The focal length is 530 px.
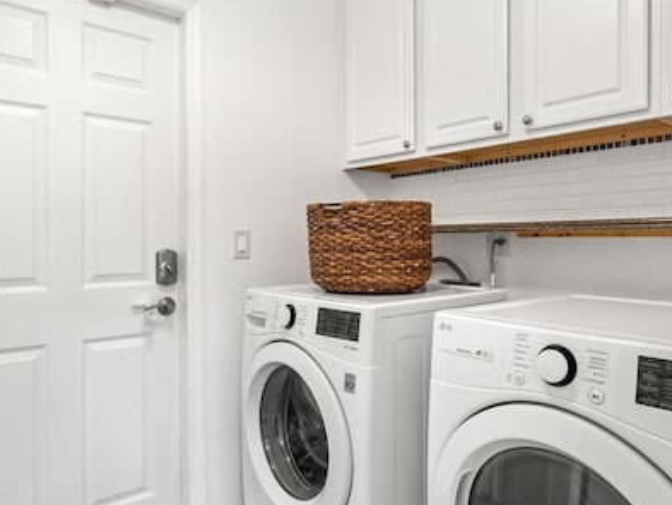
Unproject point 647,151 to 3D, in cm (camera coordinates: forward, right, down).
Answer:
(169, 99, -32)

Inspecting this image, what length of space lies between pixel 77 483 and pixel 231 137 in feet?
4.31

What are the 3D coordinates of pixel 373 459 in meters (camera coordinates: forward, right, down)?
(1.38, 0.10, 0.53)

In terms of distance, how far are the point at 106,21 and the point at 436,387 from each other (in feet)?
5.28

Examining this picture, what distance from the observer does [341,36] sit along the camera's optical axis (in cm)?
237

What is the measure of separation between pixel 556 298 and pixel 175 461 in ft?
4.77

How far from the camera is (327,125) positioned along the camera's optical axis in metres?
2.34

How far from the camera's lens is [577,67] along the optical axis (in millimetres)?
1551

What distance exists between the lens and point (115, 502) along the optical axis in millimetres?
1836

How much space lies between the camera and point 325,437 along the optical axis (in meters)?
1.58

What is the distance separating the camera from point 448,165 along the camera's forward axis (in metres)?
2.27

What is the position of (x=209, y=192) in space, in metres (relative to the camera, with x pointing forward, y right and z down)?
(1.97, -0.47, -0.22)

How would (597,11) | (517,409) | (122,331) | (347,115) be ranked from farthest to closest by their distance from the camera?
(347,115)
(122,331)
(597,11)
(517,409)

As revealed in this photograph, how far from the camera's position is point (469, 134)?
1854mm

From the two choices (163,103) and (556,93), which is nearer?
(556,93)

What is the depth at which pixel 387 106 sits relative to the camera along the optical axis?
2.15 m

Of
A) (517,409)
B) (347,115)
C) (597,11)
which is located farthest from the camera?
(347,115)

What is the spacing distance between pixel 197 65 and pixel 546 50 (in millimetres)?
1197

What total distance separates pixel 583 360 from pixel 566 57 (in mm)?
1017

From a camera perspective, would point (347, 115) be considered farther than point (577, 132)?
Yes

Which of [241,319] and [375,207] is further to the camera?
[241,319]

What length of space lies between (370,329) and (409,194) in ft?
4.01

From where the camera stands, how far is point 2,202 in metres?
1.61
